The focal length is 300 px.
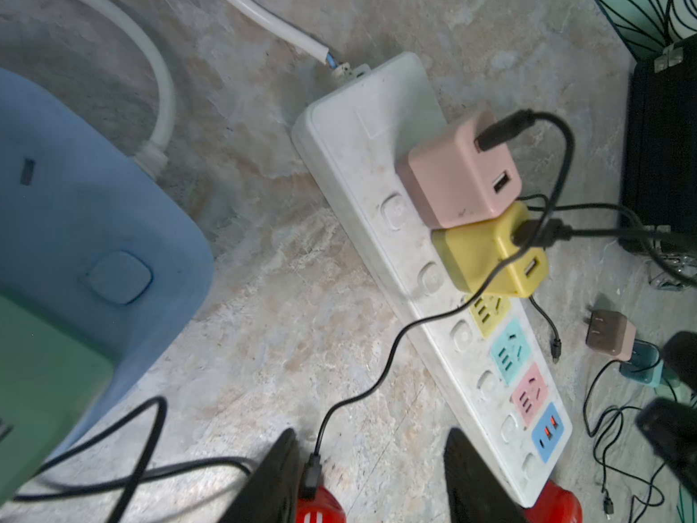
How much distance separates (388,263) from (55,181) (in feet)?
0.43

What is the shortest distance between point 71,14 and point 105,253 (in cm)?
9.3

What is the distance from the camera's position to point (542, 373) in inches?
8.66

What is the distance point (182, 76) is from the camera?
14.3 cm

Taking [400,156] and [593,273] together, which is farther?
[593,273]

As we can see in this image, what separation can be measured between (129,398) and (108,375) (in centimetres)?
5.2

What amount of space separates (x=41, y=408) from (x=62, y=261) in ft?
0.17

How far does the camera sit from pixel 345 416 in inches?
7.06

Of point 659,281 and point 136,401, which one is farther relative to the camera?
point 659,281

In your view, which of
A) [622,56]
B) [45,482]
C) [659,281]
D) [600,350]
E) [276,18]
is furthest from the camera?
[659,281]

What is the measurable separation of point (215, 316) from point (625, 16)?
489mm

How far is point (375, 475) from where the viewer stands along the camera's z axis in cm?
18.9

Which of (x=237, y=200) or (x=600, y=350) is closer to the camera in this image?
(x=237, y=200)

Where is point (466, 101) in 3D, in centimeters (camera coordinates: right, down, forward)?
(8.9, -11.2, 22.0)

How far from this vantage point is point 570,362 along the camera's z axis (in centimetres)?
28.8

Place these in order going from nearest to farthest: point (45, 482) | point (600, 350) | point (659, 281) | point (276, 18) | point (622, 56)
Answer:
point (45, 482)
point (276, 18)
point (600, 350)
point (622, 56)
point (659, 281)

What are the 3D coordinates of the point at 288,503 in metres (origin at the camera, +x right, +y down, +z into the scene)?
(-0.016, 0.061, 0.081)

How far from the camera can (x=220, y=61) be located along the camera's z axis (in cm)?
14.9

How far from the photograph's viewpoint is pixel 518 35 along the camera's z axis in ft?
0.80

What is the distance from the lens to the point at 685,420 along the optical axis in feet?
0.29

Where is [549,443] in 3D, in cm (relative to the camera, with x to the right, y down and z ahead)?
(16.1, 13.6, 22.4)

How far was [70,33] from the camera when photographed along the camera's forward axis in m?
0.13

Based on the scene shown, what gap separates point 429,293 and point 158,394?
0.456 feet
